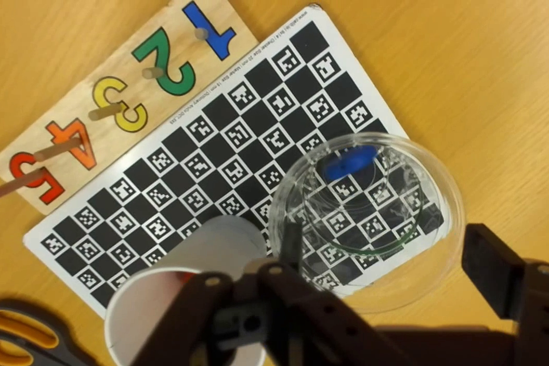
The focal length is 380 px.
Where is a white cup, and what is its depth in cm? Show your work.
Location: (223, 245)
Edge pixels: (106, 341), (250, 223)
Apparent size = sqrt((250 - 106)^2 + (341 - 223)^2) = 186 px
True size ≈ 12.2 cm
Distance from the camera = focal length * true size / apparent size = 380 * 12.2 / 186 = 24.9 cm
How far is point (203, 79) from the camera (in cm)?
26.5
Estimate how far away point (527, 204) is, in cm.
31.9
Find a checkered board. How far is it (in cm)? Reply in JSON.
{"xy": [295, 97], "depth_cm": 27.2}
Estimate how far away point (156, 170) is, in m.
0.29
